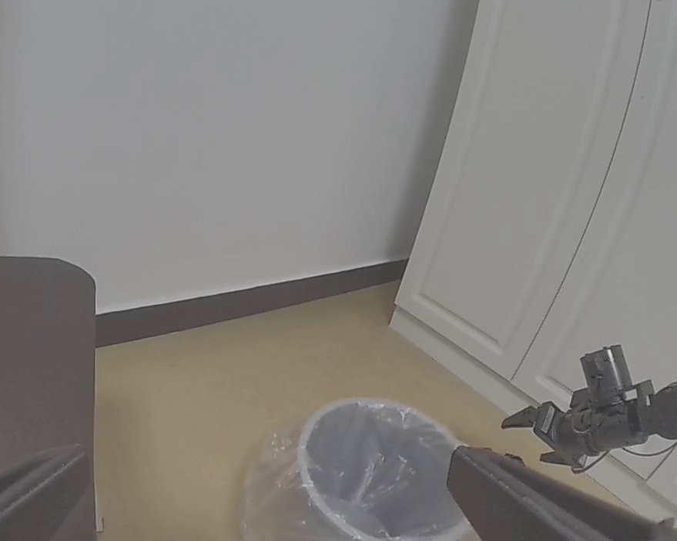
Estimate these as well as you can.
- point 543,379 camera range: 35.5 in.
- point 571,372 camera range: 33.5 in.
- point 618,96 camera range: 27.5 in.
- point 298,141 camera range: 36.9 in.
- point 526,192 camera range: 34.5 in.
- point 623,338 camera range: 29.9 in.
